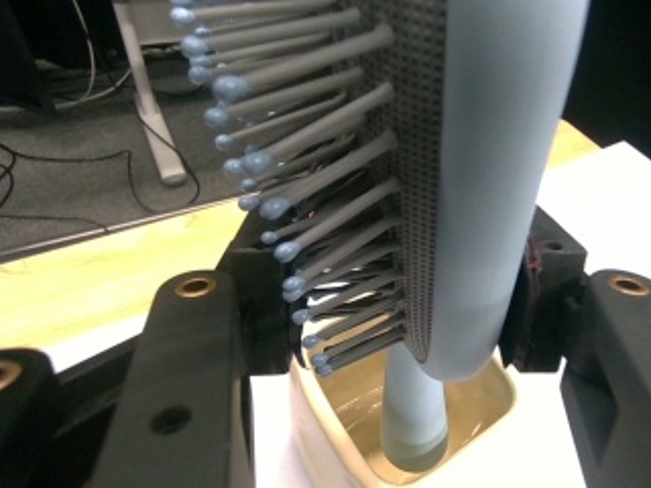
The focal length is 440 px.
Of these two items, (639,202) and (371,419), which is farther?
(639,202)

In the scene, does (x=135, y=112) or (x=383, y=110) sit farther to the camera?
(x=135, y=112)

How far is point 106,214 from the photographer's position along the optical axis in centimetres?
127.7

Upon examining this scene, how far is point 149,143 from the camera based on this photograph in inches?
58.25

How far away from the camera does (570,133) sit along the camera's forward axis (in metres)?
0.513

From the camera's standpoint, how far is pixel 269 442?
0.258 metres

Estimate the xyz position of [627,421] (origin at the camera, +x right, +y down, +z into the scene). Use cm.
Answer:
(4.3, 2.5, 5.9)

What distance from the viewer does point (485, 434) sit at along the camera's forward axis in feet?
0.519

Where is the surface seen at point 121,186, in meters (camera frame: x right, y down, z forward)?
(-0.595, -0.170, 1.351)

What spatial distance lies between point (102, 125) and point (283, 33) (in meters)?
1.668

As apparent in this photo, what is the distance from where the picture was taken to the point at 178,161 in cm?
138.8

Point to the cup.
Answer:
(342,428)

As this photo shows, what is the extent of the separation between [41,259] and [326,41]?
36.3cm

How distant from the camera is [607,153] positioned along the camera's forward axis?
1.500 feet

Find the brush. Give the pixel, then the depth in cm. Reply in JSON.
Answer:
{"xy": [505, 184], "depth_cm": 6.3}

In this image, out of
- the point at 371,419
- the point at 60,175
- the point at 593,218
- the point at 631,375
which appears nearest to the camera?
the point at 631,375

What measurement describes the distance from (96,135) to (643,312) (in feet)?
5.466

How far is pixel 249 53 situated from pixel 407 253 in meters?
0.042

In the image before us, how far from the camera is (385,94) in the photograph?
0.065m
